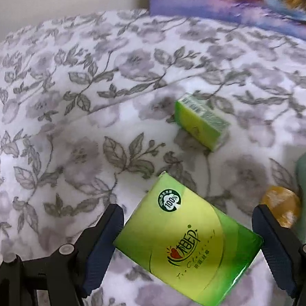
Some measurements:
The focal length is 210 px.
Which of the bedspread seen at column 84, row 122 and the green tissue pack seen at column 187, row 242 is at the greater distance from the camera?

The bedspread

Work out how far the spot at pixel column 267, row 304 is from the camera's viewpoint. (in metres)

0.168m

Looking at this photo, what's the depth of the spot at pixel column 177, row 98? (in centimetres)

28.8cm

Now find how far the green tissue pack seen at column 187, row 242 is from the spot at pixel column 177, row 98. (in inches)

9.0in

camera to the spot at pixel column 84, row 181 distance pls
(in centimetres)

25.8cm

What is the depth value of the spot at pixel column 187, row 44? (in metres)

0.342m

